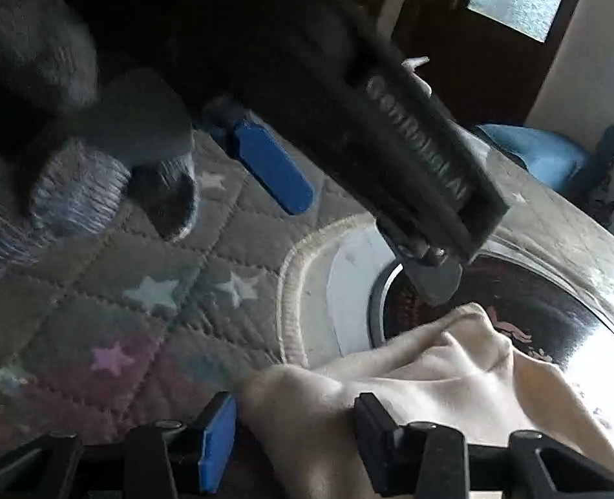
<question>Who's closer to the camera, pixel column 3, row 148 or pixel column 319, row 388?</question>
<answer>Pixel column 3, row 148.</answer>
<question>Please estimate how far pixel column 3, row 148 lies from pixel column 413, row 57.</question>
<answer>Roughly 263.3cm.</answer>
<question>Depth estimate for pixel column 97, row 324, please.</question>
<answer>Roughly 18.9cm.</answer>
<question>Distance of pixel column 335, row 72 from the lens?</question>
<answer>Roughly 8.6cm.</answer>
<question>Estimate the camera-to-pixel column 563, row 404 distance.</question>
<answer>Roughly 18.1cm.</answer>
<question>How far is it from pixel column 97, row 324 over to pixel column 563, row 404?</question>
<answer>Roughly 20.5cm.</answer>
